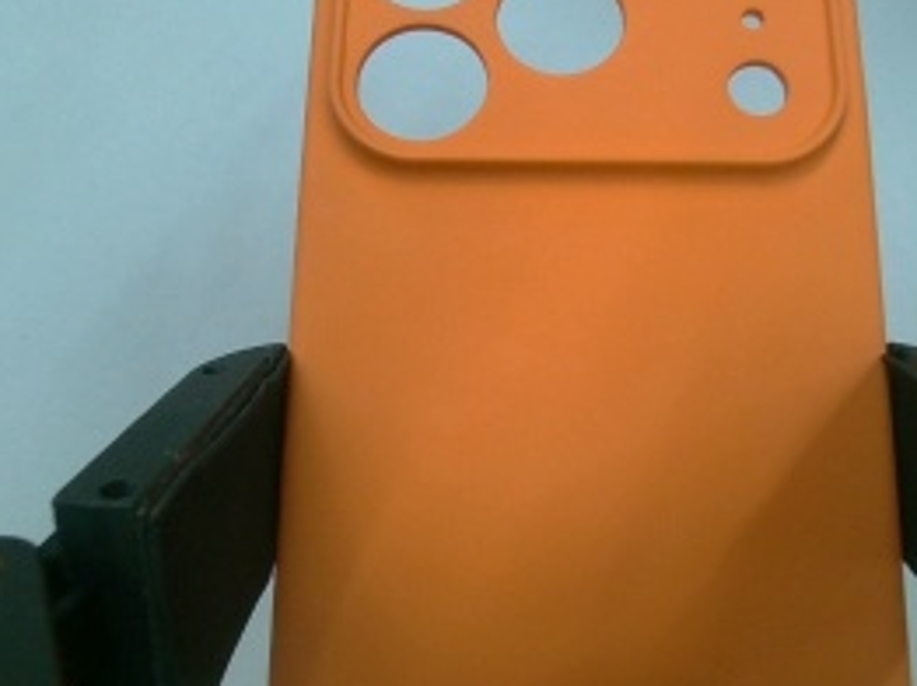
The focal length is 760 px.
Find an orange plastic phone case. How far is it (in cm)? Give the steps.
Location: (589, 561)
Opposite edges: (292, 343), (883, 343)
Apparent size = 883 - 292 = 591 px
True size ≈ 6.6 cm
Distance from the camera = focal length × true size / apparent size = 760 × 6.6 / 591 = 8.5 cm
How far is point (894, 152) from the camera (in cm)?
22.3
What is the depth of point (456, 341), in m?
0.082
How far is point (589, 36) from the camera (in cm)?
24.5
